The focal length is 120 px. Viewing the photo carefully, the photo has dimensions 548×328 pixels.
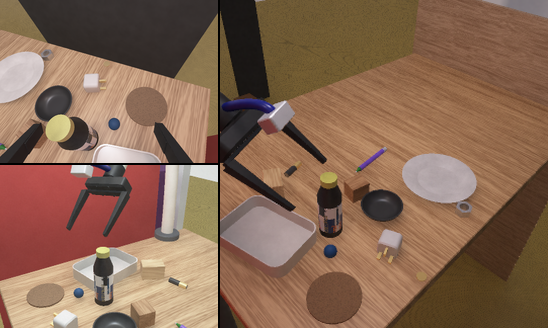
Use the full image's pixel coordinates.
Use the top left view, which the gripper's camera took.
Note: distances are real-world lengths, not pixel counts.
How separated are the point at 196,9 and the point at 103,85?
0.455 metres

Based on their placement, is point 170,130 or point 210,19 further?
point 210,19

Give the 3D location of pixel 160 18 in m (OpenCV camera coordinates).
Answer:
(0.225, -0.275, 0.535)

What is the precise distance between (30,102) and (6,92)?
82 mm

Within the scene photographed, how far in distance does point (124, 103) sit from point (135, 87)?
0.172ft

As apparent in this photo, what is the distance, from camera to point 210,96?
3.825 ft

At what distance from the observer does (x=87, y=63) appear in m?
0.368

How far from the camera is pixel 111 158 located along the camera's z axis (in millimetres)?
238

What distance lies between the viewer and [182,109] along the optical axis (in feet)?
0.894

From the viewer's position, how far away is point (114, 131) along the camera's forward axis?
0.870ft

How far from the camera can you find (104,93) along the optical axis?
31.3 cm

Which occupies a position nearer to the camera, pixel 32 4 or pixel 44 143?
pixel 44 143

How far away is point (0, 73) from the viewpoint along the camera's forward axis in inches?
14.72

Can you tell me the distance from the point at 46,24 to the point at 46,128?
99.3 cm

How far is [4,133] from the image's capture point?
28.8 centimetres

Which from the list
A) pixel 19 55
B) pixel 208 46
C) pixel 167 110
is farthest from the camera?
pixel 208 46

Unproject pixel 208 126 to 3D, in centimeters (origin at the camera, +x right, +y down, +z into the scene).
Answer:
(84.6, 38.0, 104.3)
